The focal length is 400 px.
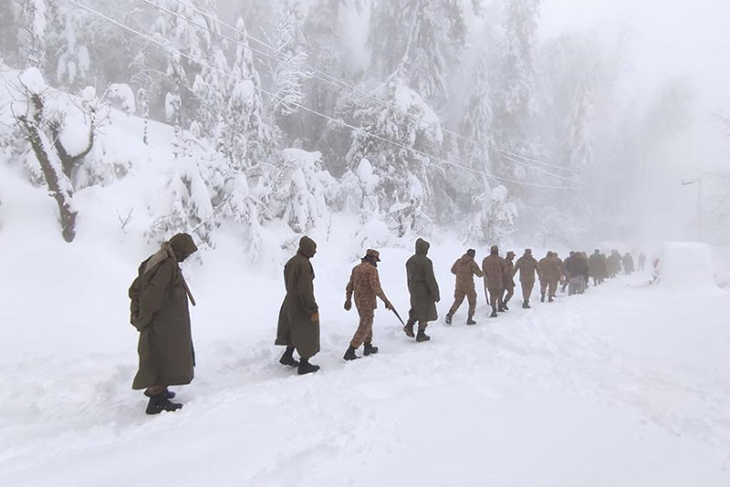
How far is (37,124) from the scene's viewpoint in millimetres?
7320

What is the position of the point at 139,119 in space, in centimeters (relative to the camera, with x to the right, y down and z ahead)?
(-745, -411, 1335)

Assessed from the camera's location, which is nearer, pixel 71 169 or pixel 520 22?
pixel 71 169

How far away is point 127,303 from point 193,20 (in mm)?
11971

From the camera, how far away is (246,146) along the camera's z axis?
13.0 metres

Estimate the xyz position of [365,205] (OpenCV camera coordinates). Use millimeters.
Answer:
(16, -1336, 14289)

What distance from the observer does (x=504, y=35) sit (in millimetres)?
27516

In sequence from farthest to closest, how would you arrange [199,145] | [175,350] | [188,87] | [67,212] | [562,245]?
[562,245] > [188,87] > [199,145] > [67,212] > [175,350]

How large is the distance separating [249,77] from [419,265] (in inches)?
444

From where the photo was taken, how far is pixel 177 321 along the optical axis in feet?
13.6

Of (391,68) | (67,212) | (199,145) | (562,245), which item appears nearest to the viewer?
(67,212)

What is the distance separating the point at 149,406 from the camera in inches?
160

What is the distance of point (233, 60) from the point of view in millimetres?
18000

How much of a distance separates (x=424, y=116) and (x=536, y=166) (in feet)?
46.4

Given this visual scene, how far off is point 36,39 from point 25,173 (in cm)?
571

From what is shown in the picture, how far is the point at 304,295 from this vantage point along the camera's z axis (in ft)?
16.8

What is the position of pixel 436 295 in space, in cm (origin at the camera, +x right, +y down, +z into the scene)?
(124, 89, 702)

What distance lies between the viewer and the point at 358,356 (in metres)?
6.12

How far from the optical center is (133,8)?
15.3 m

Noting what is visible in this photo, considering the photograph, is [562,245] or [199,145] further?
[562,245]

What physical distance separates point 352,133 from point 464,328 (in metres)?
11.2

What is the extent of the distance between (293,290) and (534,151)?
24853 millimetres
